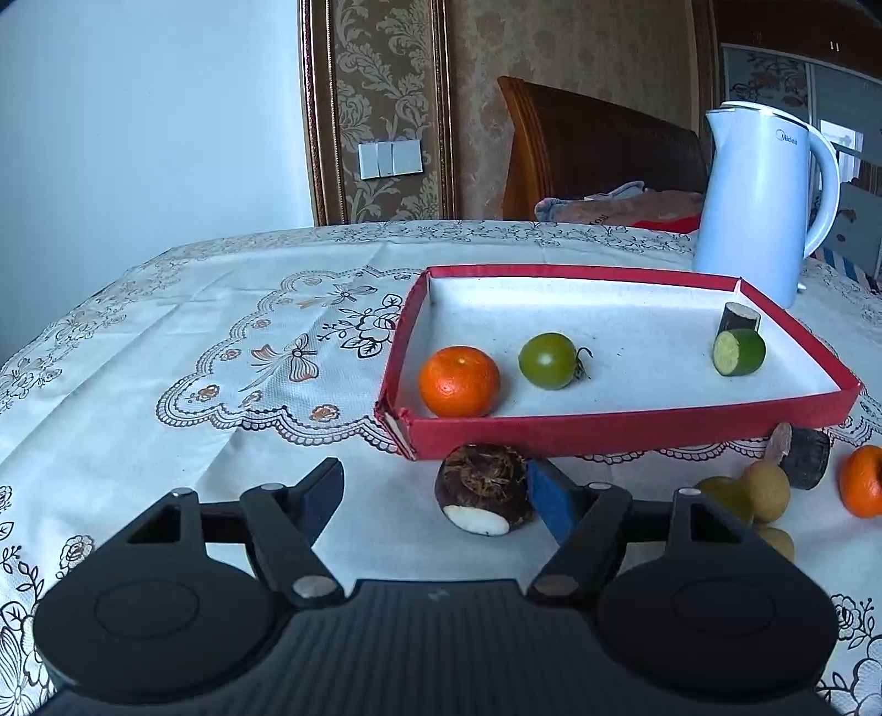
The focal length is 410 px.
To bring the orange fruit located at (461, 379) into the middle of the view after focusing on the round dark-green fruit located at (721, 488), should I tell the operator to pan left or right? Answer in JSON. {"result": "left"}
Which side of the orange fruit located at (461, 379) is the inner side, facing the round dark-green fruit located at (721, 488), in the image, right or left? Answer in JSON. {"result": "right"}
Should a centred tool travel towards or away from the left side of the frame to grab the red-rimmed tray located at (654, 391)? Answer in JSON. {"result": "away from"}
If rows were numbered upward starting from the bottom edge, which of the round dark-green fruit located at (721, 488) or the green tomato located at (546, 359) would be in a lower-numbered row? Answer in JSON. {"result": "the round dark-green fruit"}
Would the test x < width / 2 evaluate to true for the wooden headboard located at (577, 145)? Answer in JSON. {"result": "no"}
